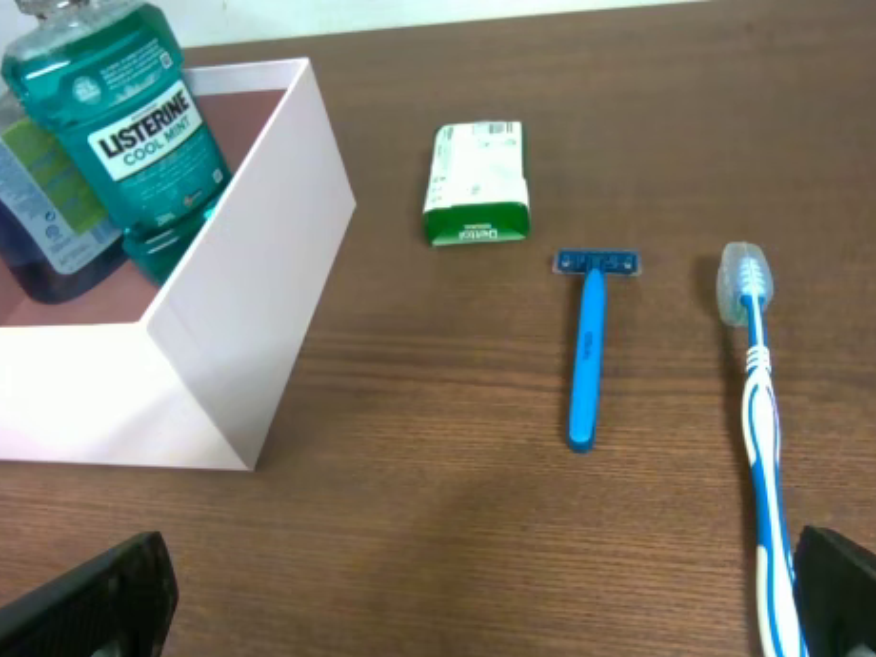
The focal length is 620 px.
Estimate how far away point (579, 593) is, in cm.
21.3
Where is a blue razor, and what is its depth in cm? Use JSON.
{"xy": [595, 263], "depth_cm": 31.0}
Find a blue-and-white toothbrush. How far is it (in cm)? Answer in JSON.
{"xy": [747, 286], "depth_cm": 26.8}
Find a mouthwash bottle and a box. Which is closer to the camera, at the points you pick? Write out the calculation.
Mouthwash bottle: at (96, 65), depth ≈ 26.8 cm
Box: at (134, 374), depth ≈ 21.4 cm
Compare the depths: 21.4 < 26.8
Closer to the camera: box
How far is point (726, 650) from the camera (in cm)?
19.5
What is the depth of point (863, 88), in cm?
40.3
